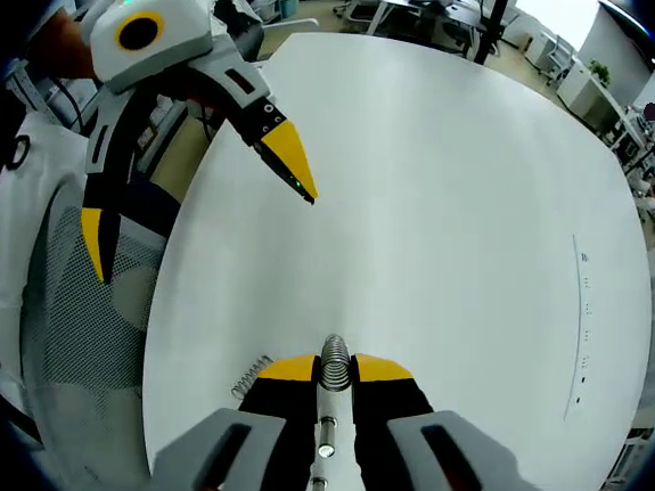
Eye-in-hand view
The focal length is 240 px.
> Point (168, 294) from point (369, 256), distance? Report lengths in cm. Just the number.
22.1
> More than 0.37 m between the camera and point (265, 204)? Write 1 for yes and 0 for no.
0
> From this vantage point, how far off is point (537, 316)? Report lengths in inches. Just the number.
7.7
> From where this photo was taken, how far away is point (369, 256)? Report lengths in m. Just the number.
0.229
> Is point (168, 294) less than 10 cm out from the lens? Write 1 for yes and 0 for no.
0
